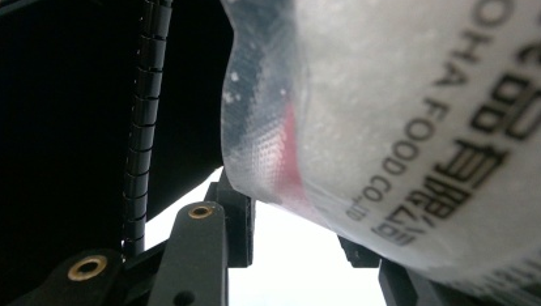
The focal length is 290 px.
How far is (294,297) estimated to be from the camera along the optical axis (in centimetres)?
25.1

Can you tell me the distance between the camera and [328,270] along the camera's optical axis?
0.259 metres

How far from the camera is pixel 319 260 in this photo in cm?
26.9

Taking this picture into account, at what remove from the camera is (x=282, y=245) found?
0.973 ft

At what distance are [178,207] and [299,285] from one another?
22.2 cm

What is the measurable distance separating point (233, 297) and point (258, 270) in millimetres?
34

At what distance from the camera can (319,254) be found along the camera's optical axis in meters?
0.274

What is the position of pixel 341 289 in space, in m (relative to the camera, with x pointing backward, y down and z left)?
(-0.242, 0.117, -0.061)

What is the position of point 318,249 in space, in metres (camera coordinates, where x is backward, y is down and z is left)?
(-0.279, 0.094, -0.047)

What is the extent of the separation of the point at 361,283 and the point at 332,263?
3.1cm

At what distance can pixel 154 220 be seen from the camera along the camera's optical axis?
1.319 feet

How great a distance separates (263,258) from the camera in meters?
0.293

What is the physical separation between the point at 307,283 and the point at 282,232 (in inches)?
2.58

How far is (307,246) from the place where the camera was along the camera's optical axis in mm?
286
